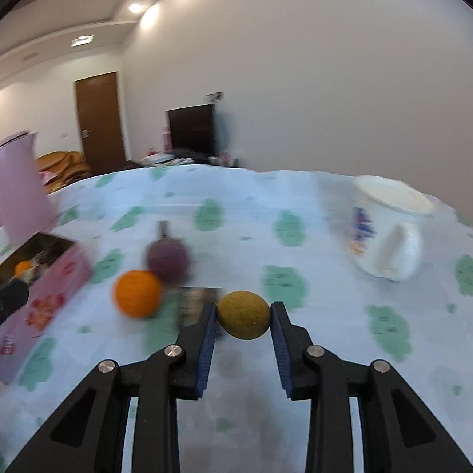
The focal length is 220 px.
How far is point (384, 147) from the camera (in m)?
0.86
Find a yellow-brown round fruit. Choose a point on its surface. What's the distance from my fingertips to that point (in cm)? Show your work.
Where the fingertips would meet: at (244, 312), depth: about 12.9 cm
Yellow-brown round fruit: at (243, 314), depth: about 10.9 cm
Ahead = object depth - fingertip depth = 10.9 - 12.9 = -2.0 cm
Right of the fingertips: about 0.0 cm
Down from the fingertips: about -0.5 cm
Straight-line distance = sqrt(ahead^2 + right^2 + down^2) = sqrt((-2.0)^2 + 0.0^2 + (-0.5)^2) = 2.1 cm
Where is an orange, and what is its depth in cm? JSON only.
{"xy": [136, 289], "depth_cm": 17.7}
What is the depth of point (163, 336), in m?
0.18
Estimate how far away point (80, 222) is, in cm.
35.6
